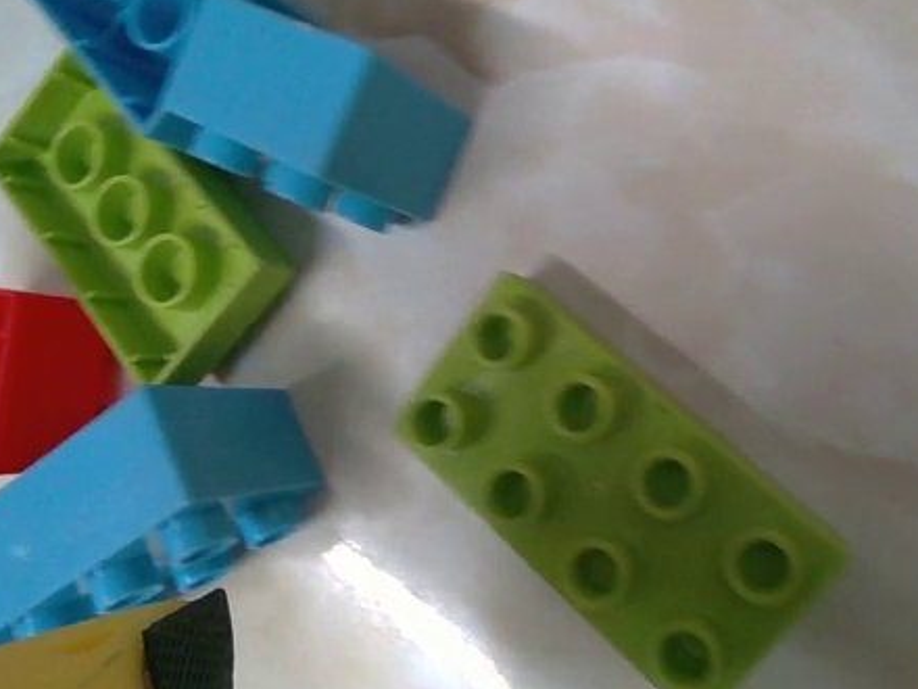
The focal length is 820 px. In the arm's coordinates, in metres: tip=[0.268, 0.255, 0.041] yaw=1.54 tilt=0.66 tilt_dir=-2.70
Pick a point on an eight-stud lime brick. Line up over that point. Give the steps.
Eight-stud lime brick: at (626, 502)
Where the gripper would land: (631, 608)
Gap right in the picture ≈ 0.000 m
Gap up in the picture ≈ 0.014 m
Picture right, in the arm's axes = (cos(yaw), sin(yaw)) = (cos(1.54), sin(1.54)) = (0.031, 1.000)
Picture up, in the arm's axes = (-sin(yaw), cos(yaw)) = (-1.000, 0.031)
Move = gap right × picture right + gap up × picture up = 0.000 × (0.031, 1.000) + 0.014 × (-1.000, 0.031) = (-0.014, 0.000) m
Target = tip + move = (0.268, 0.255) + (-0.014, 0.000) = (0.254, 0.255) m
Distance to move = √((-0.014)² + 0.000²) = 0.014 m
Lined up already (within 0.02 m)? 0.014 < 0.02, so yes
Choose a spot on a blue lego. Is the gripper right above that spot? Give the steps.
Blue lego: at (274, 99)
Where the gripper would land: (631, 608)
Gap right in the picture ≈ -0.044 m
Gap up in the picture ≈ 0.071 m
Picture right, in the arm's axes = (cos(yaw), sin(yaw)) = (cos(1.54), sin(1.54)) = (0.031, 1.000)
Picture up, in the arm's axes = (-sin(yaw), cos(yaw)) = (-1.000, 0.031)
Move = gap right × picture right + gap up × picture up = -0.044 × (0.031, 1.000) + 0.071 × (-1.000, 0.031) = (-0.072, -0.042) m
Target = tip + move = (0.268, 0.255) + (-0.072, -0.042) = (0.196, 0.213) m
Distance to move = √((-0.072)² + (-0.042)²) = 0.083 m
Lined up (within 0.02 m)? 0.083 ≥ 0.02, so no
